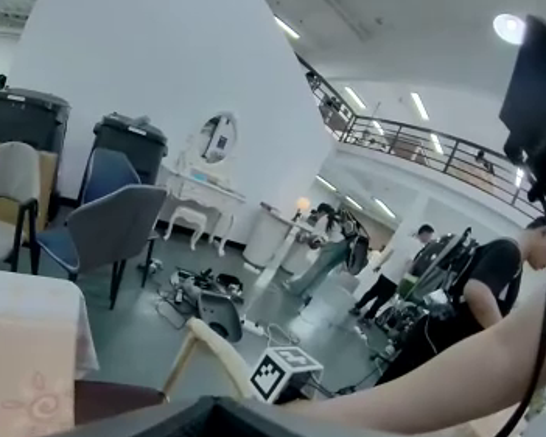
Compute the depth of the spot at <217, 349> in camera coordinates. Give it in metres. No need to be exact.
0.4 metres or so.
how far away is the point at <330, 184> from the camera in this shot
Give it in metres. No need to be exact.
5.8 metres from the camera.
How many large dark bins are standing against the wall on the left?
There are two large dark bins.
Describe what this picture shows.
It shows a large indoor room with chairs, a white dressing table, equipment scattered on the floor and several people working, with a railed upper level above.
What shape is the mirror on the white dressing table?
Roughly oval.
Quick one: the point at <349, 344> or the point at <175, 272>, which is farther out from the camera?
The more distant is the point at <349, 344>.
